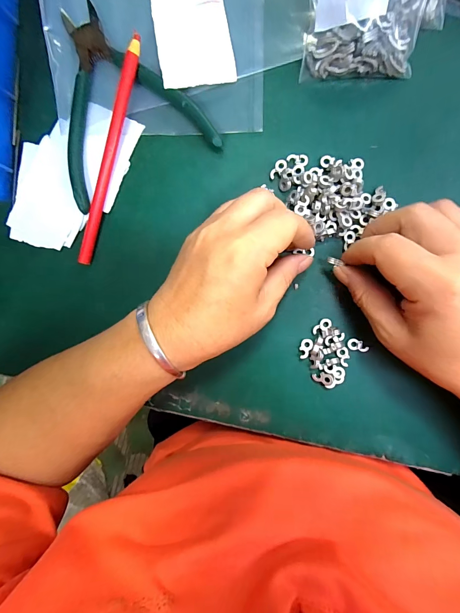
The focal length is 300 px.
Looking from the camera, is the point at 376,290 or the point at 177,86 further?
the point at 177,86

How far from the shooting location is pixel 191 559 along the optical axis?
14.3 cm

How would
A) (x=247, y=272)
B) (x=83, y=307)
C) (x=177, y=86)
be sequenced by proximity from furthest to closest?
(x=83, y=307)
(x=177, y=86)
(x=247, y=272)

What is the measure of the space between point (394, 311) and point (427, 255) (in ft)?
0.128

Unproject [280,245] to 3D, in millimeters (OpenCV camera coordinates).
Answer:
(28, -34, 169)

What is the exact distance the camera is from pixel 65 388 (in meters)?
0.187

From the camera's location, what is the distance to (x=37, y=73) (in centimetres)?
23.5

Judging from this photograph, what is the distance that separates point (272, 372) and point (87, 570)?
6.13 inches

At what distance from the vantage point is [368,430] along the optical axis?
0.231m

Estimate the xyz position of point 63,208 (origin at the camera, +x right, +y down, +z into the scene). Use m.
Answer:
(-0.131, -0.077, 0.237)

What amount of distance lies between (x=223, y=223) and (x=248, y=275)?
0.116 feet

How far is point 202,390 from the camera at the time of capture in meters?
0.241

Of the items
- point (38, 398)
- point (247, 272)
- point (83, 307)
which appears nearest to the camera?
point (247, 272)

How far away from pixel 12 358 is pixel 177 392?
14.9 centimetres

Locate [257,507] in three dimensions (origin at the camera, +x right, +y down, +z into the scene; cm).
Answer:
(1.5, 11.3, 17.0)

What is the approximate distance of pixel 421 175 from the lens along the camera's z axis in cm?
22.4

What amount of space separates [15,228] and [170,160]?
0.440ft

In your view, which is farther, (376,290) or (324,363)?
(324,363)

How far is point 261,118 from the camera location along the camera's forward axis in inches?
8.92

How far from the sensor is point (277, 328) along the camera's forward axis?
0.234m

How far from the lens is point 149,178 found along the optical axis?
0.235m

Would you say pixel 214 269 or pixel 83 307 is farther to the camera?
pixel 83 307

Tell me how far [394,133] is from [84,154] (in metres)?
0.232
